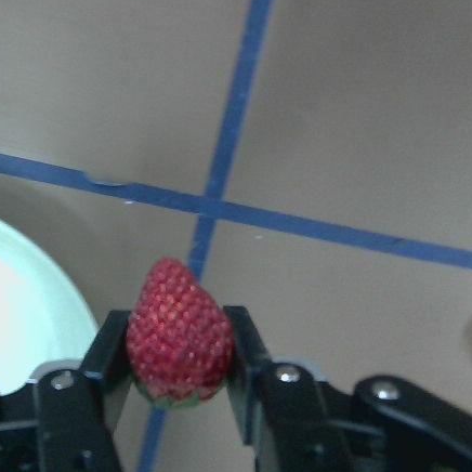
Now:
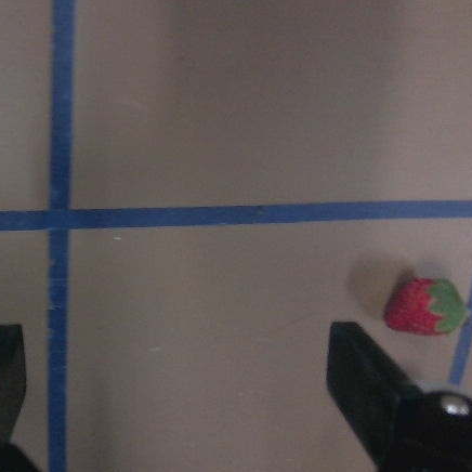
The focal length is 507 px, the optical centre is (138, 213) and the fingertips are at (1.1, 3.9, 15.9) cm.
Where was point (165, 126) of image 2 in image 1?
[328, 142]
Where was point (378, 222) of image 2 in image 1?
out of view
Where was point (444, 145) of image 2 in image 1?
out of view
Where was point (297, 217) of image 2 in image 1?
[432, 256]
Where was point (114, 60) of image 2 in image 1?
[294, 70]
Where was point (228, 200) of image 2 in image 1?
[371, 226]
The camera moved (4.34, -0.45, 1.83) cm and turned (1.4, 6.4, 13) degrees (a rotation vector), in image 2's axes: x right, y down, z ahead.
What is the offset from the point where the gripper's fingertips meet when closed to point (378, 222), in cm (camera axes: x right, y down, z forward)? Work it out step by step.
Match in image 1: out of view, so can't triangulate
Estimated depth ≈ 26.7 cm
Right of the camera = (x - centre x) · depth / focal length = (378 - 138) · 26.7 / 507 = 12.6 cm
Down from the camera = (y - centre y) · depth / focal length = (222 - 213) · 26.7 / 507 = 0.5 cm
From the fingertips = (right, down, depth) - fingertips = (12.6, 0.5, 26.7) - (1.1, 3.9, 15.9) = (11.5, -3.4, 10.8) cm
If I closed now, would that point be between the fingertips? no
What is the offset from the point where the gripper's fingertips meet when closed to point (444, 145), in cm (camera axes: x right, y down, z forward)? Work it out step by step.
Match in image 1: out of view, so can't triangulate
Estimated depth ≈ 26.2 cm
Right of the camera = (x - centre x) · depth / focal length = (444 - 138) · 26.2 / 507 = 15.8 cm
Down from the camera = (y - centre y) · depth / focal length = (145 - 213) · 26.2 / 507 = -3.5 cm
From the fingertips = (right, down, depth) - fingertips = (15.8, -3.5, 26.2) - (1.1, 3.9, 15.9) = (14.7, -7.4, 10.3) cm
If I closed now, would that point be between the fingertips? no
